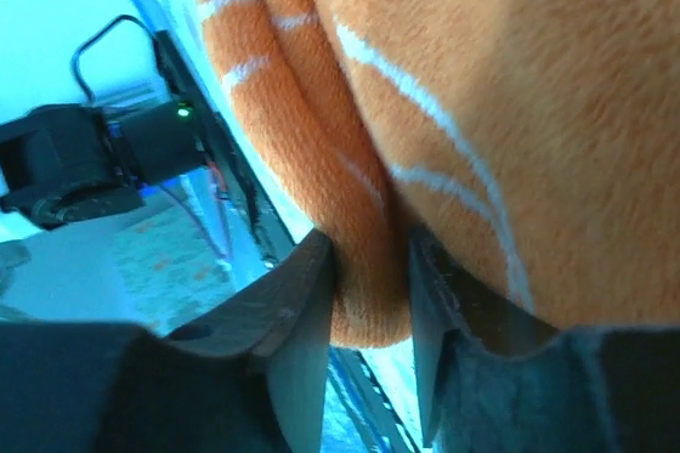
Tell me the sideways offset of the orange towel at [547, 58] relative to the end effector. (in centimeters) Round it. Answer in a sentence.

I need to move sideways to line up with the orange towel, and the move is 2 cm to the right.

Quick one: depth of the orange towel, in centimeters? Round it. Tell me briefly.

The depth at the orange towel is 7 cm.

